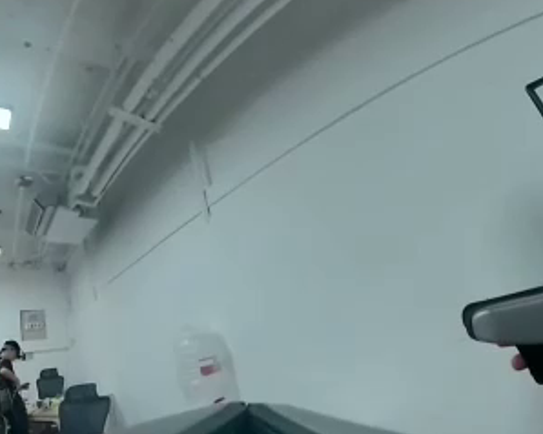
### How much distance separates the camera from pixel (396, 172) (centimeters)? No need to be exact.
114

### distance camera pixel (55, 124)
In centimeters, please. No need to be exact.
235

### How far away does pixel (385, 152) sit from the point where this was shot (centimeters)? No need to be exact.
118

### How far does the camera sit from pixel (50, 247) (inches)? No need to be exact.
145

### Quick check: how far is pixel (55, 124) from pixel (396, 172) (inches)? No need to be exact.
121

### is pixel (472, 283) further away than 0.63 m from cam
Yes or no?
Yes

